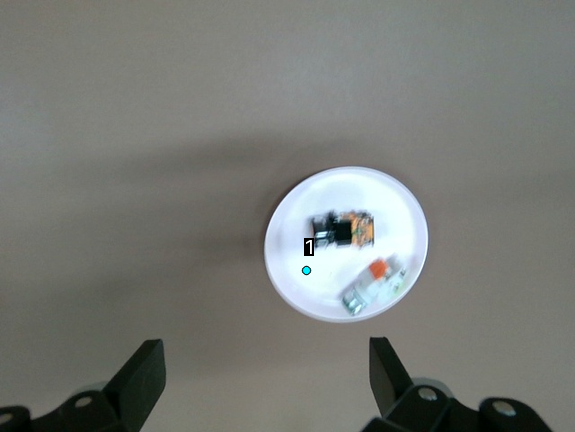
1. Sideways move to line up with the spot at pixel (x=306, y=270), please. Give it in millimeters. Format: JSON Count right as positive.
{"right_mm": 33}
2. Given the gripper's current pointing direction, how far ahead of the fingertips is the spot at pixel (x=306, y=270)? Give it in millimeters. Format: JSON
{"estimate_mm": 249}
